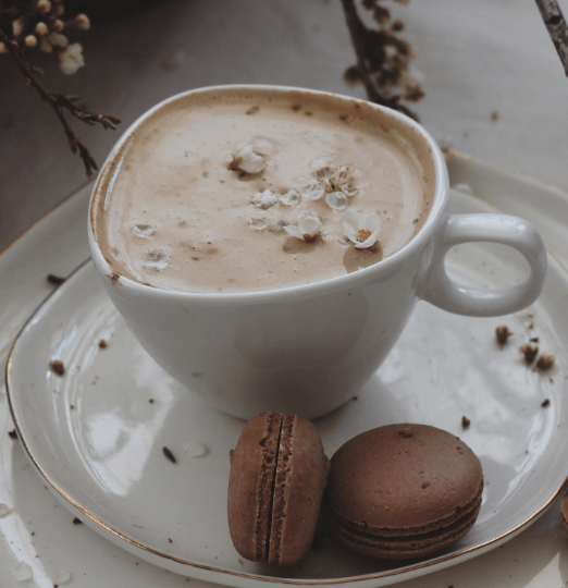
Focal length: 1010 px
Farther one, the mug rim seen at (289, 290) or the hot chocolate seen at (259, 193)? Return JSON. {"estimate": "hot chocolate"}
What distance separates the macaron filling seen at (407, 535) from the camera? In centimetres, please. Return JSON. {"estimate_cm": 27}
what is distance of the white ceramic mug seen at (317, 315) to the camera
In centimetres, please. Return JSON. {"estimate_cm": 27}
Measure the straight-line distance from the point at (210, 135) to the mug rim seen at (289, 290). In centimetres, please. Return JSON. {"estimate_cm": 9}
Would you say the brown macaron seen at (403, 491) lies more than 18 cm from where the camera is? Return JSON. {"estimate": true}
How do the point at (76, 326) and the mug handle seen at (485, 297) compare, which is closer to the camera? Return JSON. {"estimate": "mug handle seen at (485, 297)"}
